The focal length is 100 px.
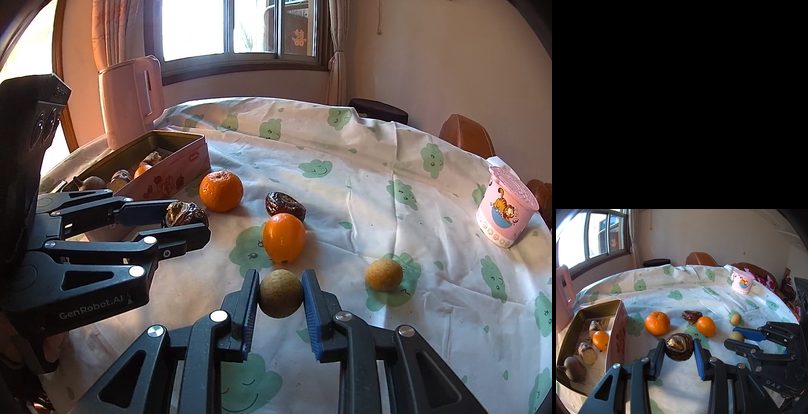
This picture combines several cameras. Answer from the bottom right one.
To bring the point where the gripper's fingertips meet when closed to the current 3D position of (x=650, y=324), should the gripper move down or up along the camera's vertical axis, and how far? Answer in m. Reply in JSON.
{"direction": "up", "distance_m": 0.022}

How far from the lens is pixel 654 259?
6.323 feet

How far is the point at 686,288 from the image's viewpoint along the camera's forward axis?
324 mm

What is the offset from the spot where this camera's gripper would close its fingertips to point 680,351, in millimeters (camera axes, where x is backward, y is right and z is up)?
(29, 2, -4)

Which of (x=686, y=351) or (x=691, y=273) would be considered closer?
(x=686, y=351)

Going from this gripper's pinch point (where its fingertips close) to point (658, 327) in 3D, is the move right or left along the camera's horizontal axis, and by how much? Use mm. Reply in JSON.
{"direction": "left", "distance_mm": 35}

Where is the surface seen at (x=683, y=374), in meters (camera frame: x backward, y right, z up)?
(-0.122, 0.006, -0.083)

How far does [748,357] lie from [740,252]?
9.691ft

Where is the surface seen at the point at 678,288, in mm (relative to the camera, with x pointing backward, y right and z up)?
(-321, -3, 98)

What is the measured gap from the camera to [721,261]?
2.055 metres

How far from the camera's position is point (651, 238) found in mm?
1676

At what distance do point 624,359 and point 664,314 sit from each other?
0.357ft

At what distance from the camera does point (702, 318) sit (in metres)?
0.171

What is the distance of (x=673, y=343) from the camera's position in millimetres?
104

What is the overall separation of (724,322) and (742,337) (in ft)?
0.284

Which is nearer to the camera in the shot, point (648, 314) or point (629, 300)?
point (648, 314)

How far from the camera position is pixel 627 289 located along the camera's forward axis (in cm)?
28.8

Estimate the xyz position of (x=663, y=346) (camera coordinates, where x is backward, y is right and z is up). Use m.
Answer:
(-0.102, -0.018, -0.033)

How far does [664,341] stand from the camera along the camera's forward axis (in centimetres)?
11.2

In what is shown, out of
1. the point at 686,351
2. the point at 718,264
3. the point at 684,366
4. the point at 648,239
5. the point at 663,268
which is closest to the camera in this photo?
the point at 686,351

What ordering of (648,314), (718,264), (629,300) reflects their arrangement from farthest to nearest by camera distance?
(718,264), (629,300), (648,314)

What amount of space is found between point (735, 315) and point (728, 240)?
2670 mm

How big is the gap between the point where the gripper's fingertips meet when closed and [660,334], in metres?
0.048

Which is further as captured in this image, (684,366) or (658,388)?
(684,366)

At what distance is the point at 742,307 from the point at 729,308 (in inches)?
2.40

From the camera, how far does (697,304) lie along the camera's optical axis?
0.252m

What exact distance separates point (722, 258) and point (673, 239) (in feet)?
4.368
